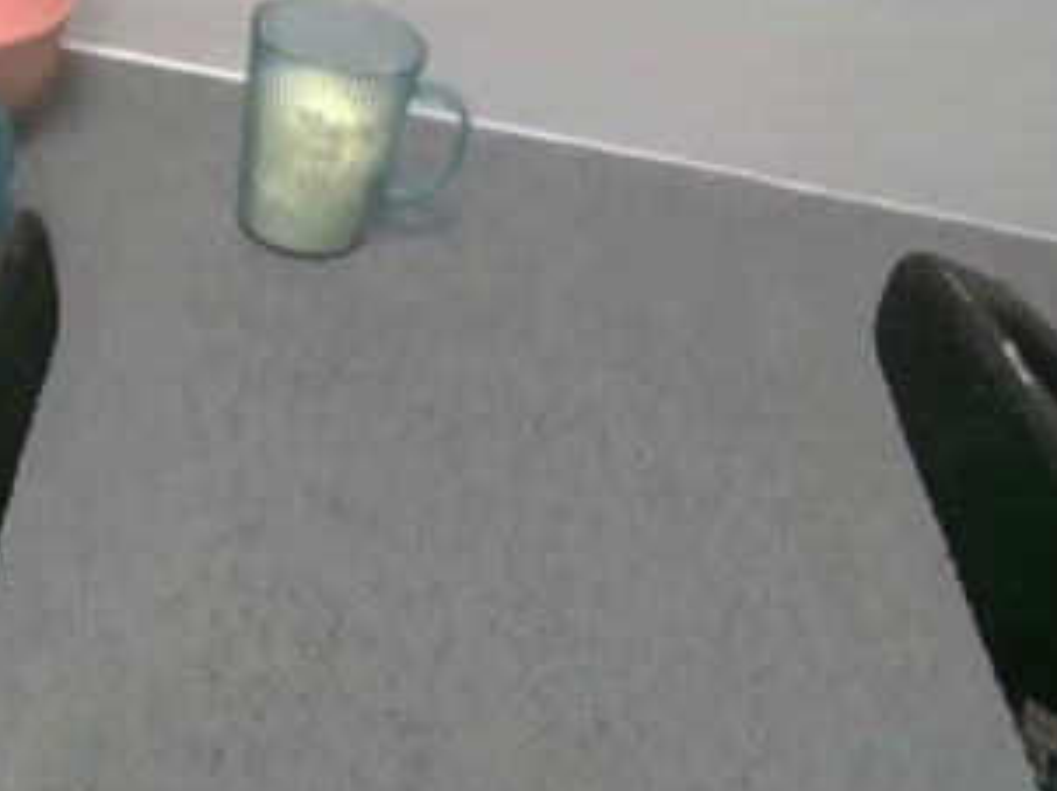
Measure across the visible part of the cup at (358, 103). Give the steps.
Physical size ≈ 12.5 cm
Opposite edges: (344, 250), (368, 6)
Apparent size = √((368 − 344)² + (250 − 6)²) = 245 px
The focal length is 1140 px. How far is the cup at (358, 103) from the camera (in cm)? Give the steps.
Depth = focal length × physical size ÷ apparent size = 1140 × 12.5 ÷ 245 = 58.2 cm
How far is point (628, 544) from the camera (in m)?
0.473
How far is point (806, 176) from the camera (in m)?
0.761
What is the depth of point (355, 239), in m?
0.590
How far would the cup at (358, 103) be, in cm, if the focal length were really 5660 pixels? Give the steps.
Depth = focal length × physical size ÷ apparent size = 5660 × 12.5 ÷ 245 = 288.8 cm
